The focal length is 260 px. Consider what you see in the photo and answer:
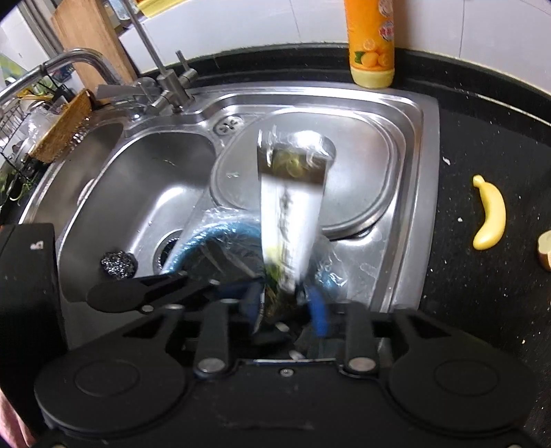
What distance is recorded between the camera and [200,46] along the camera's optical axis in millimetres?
376

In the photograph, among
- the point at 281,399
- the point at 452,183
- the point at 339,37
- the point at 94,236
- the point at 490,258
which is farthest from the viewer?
the point at 94,236

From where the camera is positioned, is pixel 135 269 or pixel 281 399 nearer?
pixel 281 399

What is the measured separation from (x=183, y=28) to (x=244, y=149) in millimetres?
301

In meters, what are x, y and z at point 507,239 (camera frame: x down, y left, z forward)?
(0.012, -0.195, 0.150)

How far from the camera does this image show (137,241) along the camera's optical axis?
1.625 ft

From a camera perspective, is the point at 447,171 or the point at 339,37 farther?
the point at 339,37

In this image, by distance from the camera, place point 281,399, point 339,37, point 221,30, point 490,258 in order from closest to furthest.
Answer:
point 281,399 < point 490,258 < point 339,37 < point 221,30

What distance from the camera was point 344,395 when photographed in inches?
1.77

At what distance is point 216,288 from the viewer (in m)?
0.178

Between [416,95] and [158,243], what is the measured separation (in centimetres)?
50.3

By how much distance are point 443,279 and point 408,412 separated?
0.156 meters

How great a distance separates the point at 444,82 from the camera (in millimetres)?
247

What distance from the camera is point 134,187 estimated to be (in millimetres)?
470

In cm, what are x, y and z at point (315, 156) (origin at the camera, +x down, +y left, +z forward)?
(-3.6, -2.1, 13.1)

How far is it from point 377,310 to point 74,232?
49.7 centimetres

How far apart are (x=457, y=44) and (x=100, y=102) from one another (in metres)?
0.859

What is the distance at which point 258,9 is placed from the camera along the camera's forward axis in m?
0.279

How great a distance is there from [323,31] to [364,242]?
11.53 inches

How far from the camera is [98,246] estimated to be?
43.0 centimetres

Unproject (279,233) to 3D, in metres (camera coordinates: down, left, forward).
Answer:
(0.005, -0.003, 0.150)

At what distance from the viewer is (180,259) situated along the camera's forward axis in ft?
0.787

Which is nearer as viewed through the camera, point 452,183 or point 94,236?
point 452,183
